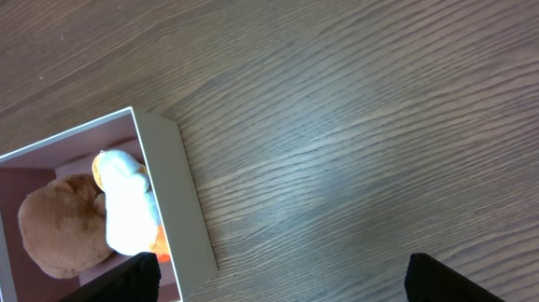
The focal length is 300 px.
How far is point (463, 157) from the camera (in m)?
0.33
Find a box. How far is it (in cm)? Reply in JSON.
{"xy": [13, 174], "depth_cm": 35.0}
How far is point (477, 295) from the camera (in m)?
0.07
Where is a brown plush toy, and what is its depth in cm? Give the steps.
Location: (63, 208)
Opposite edges: (57, 179), (70, 277)
Apparent size = √((70 − 57)² + (277 − 179)²) = 99 px
Physical size ≈ 10.9 cm
Distance = focal length × physical size / apparent size = 300 × 10.9 / 99 = 33.0 cm
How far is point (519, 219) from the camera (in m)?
0.31
